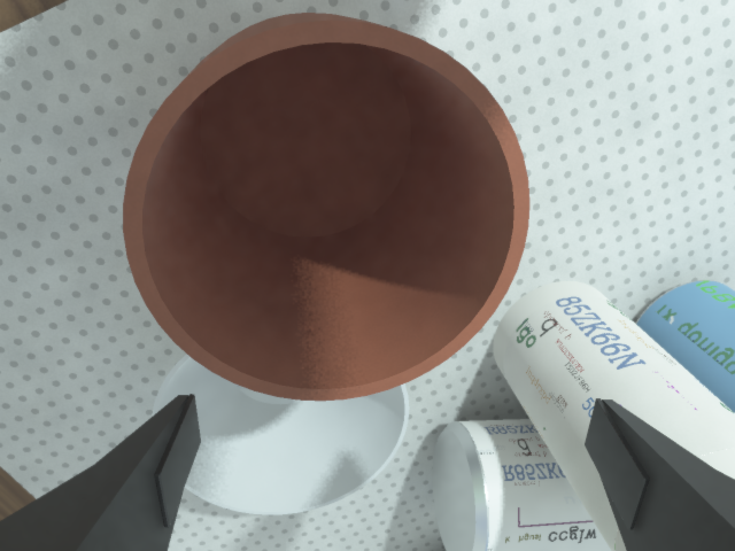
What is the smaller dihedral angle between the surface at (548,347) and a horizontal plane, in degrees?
90

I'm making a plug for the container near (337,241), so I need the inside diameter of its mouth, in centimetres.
9.0

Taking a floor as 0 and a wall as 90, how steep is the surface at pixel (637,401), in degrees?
90

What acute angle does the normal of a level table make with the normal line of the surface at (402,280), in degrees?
89

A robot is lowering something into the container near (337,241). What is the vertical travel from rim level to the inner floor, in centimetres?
10.3

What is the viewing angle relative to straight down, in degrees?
29

